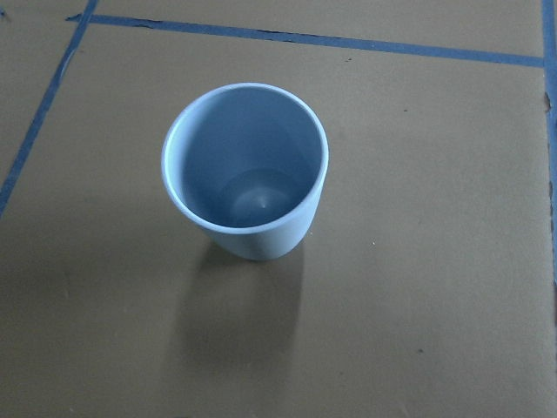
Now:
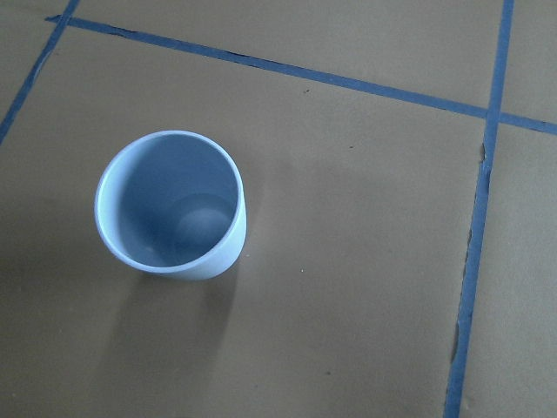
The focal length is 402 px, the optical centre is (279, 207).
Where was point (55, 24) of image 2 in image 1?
[76, 23]
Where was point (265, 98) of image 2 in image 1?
[306, 71]
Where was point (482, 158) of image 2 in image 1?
[548, 107]
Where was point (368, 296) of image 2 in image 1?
[451, 263]
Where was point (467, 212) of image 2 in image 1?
[543, 164]
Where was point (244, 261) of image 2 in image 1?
[308, 240]
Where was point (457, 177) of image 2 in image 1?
[524, 129]
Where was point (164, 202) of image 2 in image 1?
[218, 182]
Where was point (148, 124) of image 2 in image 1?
hidden
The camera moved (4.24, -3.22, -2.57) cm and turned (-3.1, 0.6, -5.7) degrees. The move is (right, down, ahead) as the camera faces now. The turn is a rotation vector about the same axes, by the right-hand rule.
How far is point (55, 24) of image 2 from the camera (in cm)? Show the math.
Same point in image 1: (76, 23)
Lens distortion: small
Corrected for the turn = (76, 23) rotated by (3.1, -0.6, 5.7) degrees = (86, -25)
Disparity in y = -25 − 24 = -49 px
Pixels from centre = -25 − 207 = -232 px
Depth = (focal length × move down − pixels from centre × move ahead) ÷ disparity = (402 × (-3.22) − (-232) × (-2.57)) ÷ (-49) = (-1294.44 − 596.24) ÷ (-49) = -1890.68 ÷ (-49) = 38.6 cm
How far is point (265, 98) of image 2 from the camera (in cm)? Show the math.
Same point in image 1: (306, 71)
Lens distortion: small
Corrected for the turn = (306, 71) rotated by (3.1, -0.6, 5.7) degrees = (317, 50)
Disparity in x = 317 − 265 = 52 px
Pixels from centre = 317 − 279 = 38 px
Depth = (focal length × move right − pixels from centre × move ahead) ÷ disparity = (402 × 4.24 − 38 × (-2.57)) ÷ 52 = (1704.48 − (-97.66)) ÷ 52 = 1802.14 ÷ 52 = 34.7 cm
